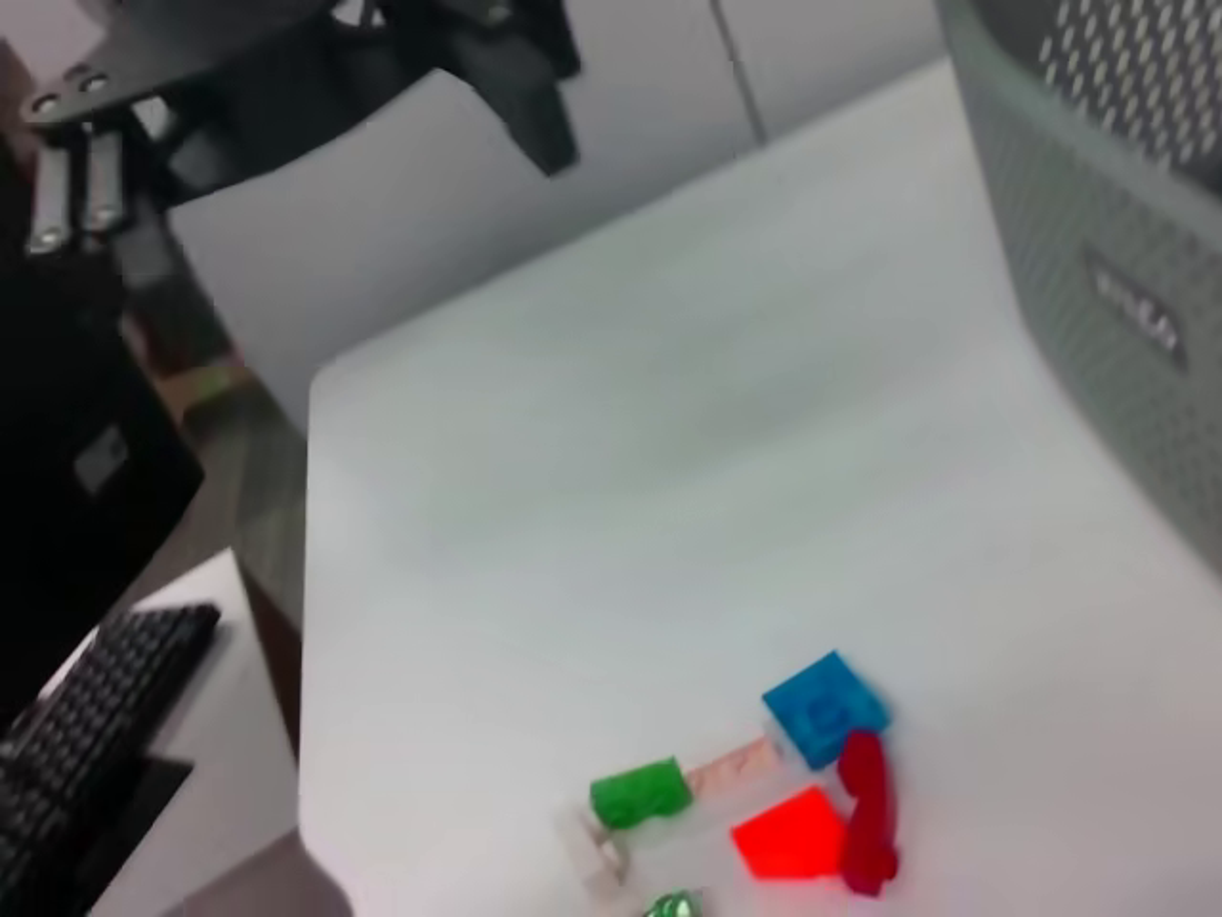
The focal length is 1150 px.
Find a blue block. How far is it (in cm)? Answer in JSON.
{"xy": [825, 702], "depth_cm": 38.8}
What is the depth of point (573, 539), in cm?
52.4
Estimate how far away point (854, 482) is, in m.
0.477
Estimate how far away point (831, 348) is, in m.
0.552
